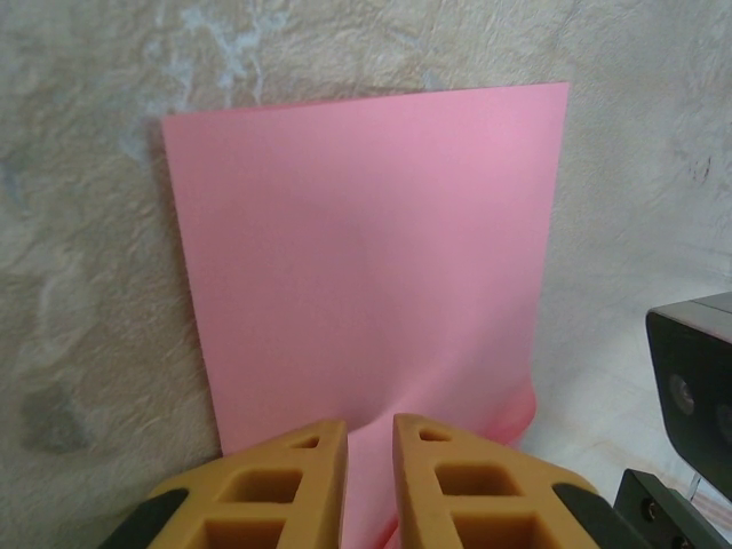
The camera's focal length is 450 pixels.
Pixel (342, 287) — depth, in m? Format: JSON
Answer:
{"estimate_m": 0.081}
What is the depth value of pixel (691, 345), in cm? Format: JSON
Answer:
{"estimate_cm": 10.4}
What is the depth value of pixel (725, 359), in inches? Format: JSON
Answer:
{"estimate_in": 3.7}
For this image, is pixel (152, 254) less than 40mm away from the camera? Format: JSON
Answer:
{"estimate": false}
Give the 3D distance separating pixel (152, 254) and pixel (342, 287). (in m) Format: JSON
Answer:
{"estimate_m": 0.033}
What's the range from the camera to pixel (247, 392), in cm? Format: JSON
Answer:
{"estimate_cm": 7.5}
